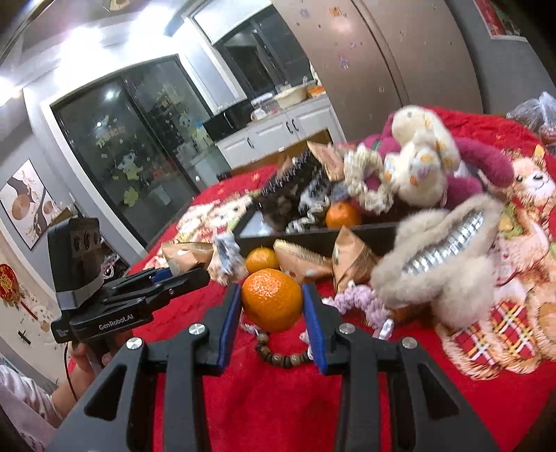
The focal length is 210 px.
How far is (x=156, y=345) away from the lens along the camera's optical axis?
0.065 m

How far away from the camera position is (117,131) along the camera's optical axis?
4.367 feet

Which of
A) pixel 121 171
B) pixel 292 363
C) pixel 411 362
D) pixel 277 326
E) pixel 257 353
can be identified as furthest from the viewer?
pixel 121 171

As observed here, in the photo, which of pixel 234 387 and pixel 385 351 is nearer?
pixel 385 351

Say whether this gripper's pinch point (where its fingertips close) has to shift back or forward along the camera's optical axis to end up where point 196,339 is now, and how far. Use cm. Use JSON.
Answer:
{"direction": "back", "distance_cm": 6.2}

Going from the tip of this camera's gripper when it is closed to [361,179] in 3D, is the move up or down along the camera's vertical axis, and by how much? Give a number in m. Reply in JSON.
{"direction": "up", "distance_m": 0.086}

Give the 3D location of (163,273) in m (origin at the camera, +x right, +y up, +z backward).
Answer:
(-0.118, -0.045, -0.208)

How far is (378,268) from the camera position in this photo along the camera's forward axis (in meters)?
0.117

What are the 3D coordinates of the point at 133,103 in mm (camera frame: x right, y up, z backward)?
(-1299, 1211, -1407)

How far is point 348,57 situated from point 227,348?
1.232 metres

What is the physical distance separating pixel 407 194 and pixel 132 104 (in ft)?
7.272

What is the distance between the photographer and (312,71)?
1337mm

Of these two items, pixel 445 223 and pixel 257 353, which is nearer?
pixel 445 223

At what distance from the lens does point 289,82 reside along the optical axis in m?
1.722

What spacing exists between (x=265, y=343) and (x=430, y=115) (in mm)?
261

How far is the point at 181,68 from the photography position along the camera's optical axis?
177.4 centimetres

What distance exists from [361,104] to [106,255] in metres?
2.033

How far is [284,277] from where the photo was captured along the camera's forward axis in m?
0.117

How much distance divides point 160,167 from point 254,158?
36.00 inches

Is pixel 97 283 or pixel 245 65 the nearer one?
pixel 97 283

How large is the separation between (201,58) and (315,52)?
167.4cm

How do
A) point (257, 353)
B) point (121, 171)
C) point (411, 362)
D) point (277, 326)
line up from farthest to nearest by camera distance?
point (121, 171) > point (257, 353) > point (277, 326) > point (411, 362)

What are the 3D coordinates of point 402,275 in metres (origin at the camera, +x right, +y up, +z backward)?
(0.074, -0.024, -0.104)

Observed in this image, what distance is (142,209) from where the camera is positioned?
1576 mm

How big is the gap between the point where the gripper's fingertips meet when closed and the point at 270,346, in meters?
0.078

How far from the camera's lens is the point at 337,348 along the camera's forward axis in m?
0.067

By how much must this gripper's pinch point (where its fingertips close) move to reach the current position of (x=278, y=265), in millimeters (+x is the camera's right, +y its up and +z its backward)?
(5, 2, -93)
